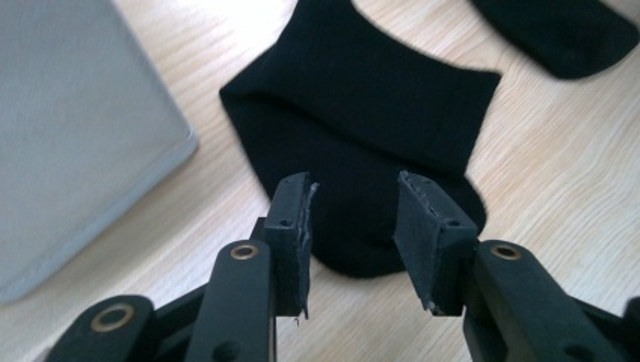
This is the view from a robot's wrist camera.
1. Work out whether the sock @ x=363, y=136 or the box @ x=74, y=136 is the more distant one.
The sock
2. Quick one: depth of the point at x=104, y=252?
13.9 cm
3. Depth to the point at x=332, y=74, please.
17.0 cm
4. The point at x=452, y=118: less than 12 cm from camera?
No
